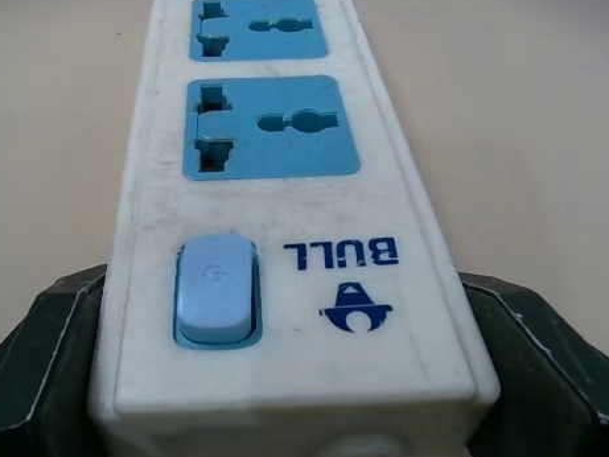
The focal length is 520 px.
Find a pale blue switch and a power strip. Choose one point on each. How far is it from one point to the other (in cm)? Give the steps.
Pale blue switch: at (215, 296), depth: about 7.2 cm
Power strip: at (288, 332), depth: about 7.1 cm
Offset in the image plane: about 1.1 cm
Depth offset = 7.2 - 7.1 = 0.1 cm
Distance = sqrt(offset in the image plane^2 + depth offset^2) = sqrt(1.1^2 + 0.1^2) = 1.1 cm
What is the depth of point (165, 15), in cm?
13.3
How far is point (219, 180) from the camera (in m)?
0.091
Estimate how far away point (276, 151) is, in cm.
9.6
